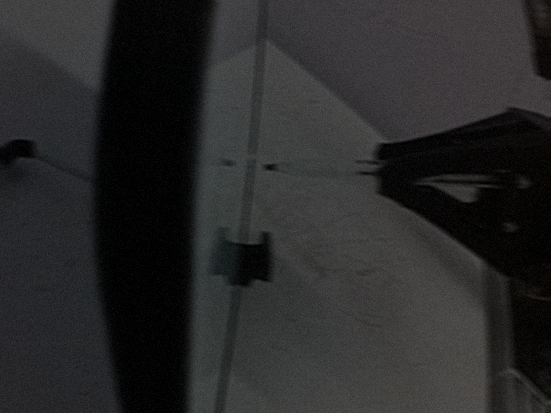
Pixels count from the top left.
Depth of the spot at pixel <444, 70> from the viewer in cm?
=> ~66.1 cm.
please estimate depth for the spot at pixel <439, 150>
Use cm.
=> ~23.9 cm.
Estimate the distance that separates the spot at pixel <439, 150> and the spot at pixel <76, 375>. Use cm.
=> ~19.3 cm.
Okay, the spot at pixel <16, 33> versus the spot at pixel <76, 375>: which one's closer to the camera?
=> The spot at pixel <76, 375>.
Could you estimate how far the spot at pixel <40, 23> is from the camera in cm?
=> ~38.9 cm.
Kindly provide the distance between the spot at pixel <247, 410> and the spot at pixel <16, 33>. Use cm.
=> ~31.3 cm.
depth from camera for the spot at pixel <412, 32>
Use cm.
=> ~65.5 cm.
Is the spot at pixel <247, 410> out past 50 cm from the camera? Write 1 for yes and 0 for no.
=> 0
